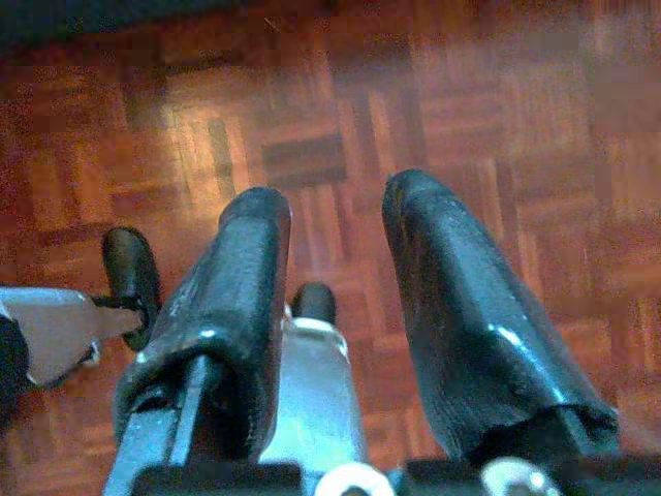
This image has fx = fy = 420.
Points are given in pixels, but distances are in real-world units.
Prompt: Estimate the distance that separates the spot at column 79, row 128 and the spot at column 61, row 365.
Response: Approximately 16.5 inches

Prompt: Need depth of the spot at column 81, row 142 from the camera.
Response: Approximately 25.8 inches

Prompt: If I'm looking through this camera, how far away is the spot at column 59, row 296?
Response: Approximately 16.0 inches

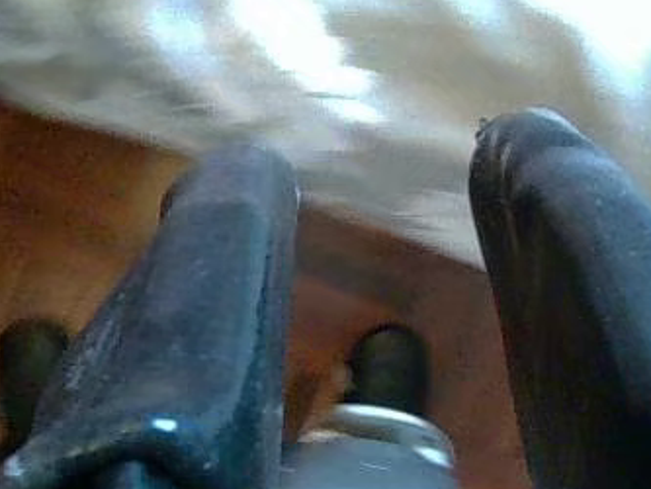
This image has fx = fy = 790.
Prompt: Estimate the distance that separates the spot at column 171, row 38 and the spot at column 454, row 6.
Response: Approximately 4.2 inches

Prompt: Need depth of the spot at column 550, row 137 from the camera.
Response: Approximately 3.2 inches

Prompt: If I'm looking through this camera, how far away is the spot at column 171, row 38?
Response: Approximately 11.3 inches

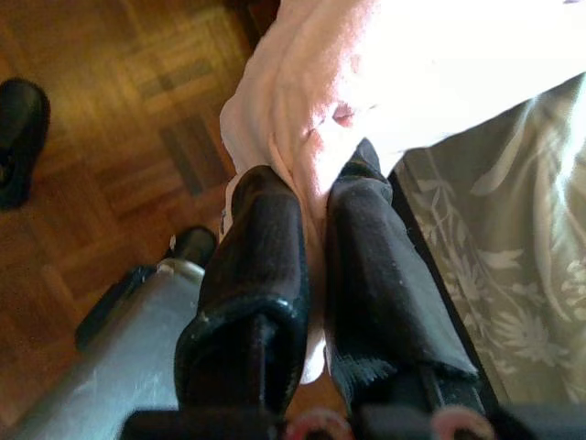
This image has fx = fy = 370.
Prompt: Estimate the distance that separates the spot at column 296, row 126 and the spot at column 6, row 251.
Response: Approximately 30.0 inches

Prompt: Need depth of the spot at column 206, row 124 from the camera.
Response: Approximately 25.8 inches

Prompt: If I'm looking through this camera, how far away is the spot at column 66, row 170?
Response: Approximately 24.9 inches

